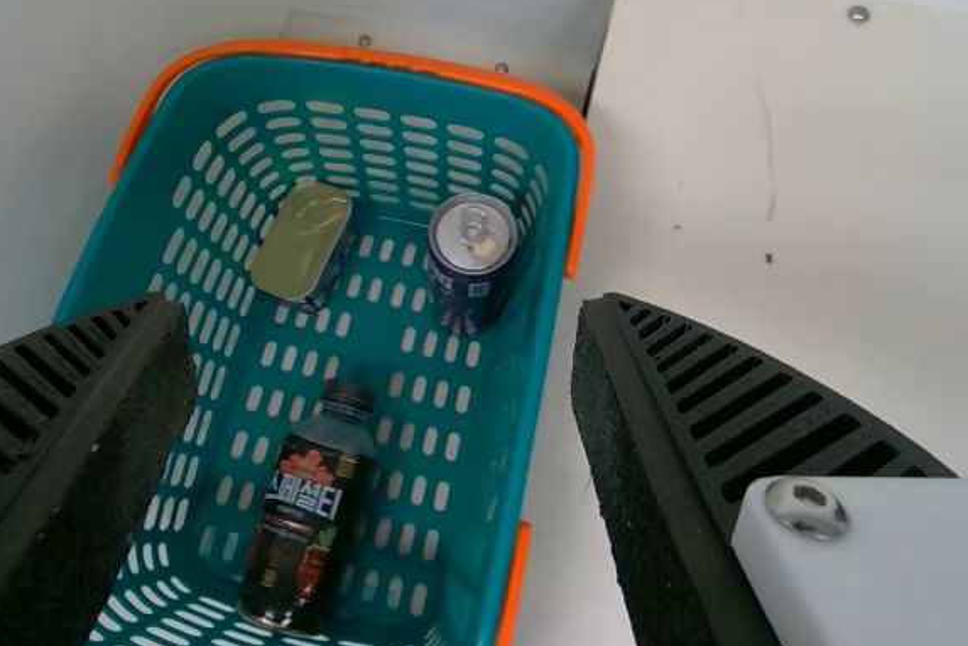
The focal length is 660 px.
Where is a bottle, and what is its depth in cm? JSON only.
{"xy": [309, 511], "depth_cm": 42.8}
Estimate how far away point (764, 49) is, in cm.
45.8
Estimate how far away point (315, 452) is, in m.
0.442
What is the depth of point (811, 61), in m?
0.453
